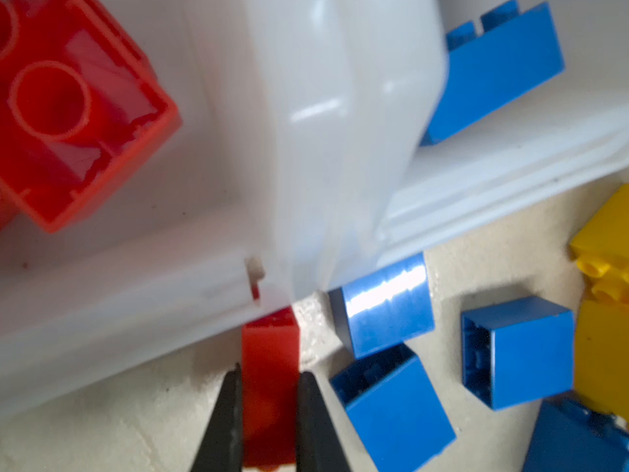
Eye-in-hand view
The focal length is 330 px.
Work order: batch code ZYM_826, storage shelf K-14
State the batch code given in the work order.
ZYM_826
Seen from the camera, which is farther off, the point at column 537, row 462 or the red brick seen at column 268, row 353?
point at column 537, row 462
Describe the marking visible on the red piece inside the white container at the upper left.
It has a raised round ring shape on it.
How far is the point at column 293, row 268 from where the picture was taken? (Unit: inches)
2.8
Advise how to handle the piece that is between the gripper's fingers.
Grip it firmly by its sides and lift it carefully so it doesn't knock against the white plastic container right beside it.
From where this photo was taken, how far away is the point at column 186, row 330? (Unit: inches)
3.1
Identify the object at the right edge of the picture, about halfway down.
It is a yellow plastic toy building brick, partly cut off by the edge of the picture.
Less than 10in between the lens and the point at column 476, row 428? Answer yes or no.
Yes
